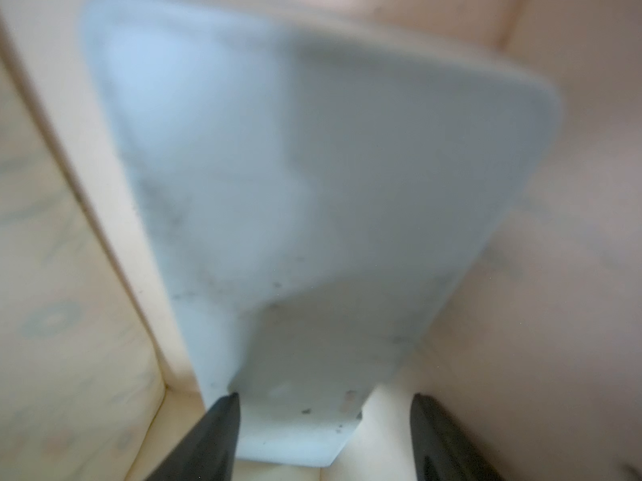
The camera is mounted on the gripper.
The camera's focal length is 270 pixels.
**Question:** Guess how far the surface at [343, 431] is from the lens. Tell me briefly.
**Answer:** 123 mm.

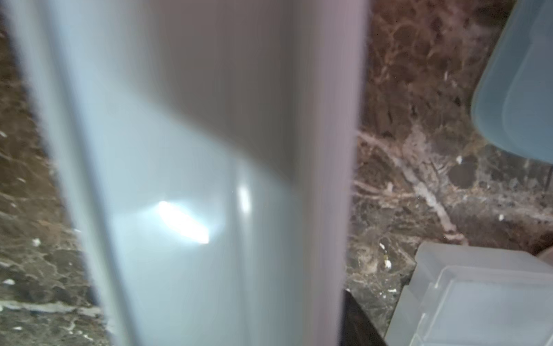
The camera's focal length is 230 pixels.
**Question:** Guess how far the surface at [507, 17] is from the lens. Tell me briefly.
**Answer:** 100 mm.

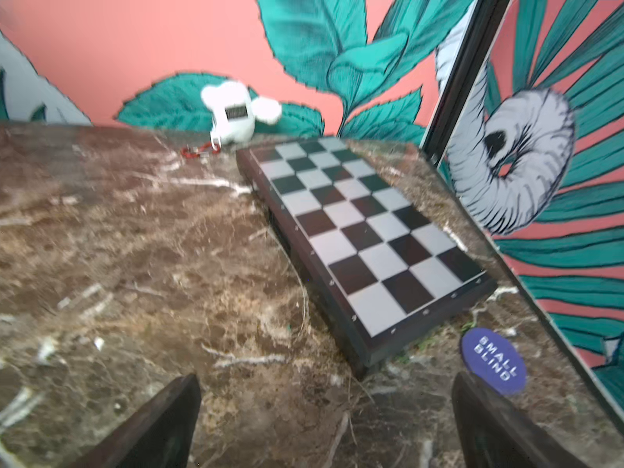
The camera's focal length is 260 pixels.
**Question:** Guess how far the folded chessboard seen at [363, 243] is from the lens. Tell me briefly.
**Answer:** 238 mm.

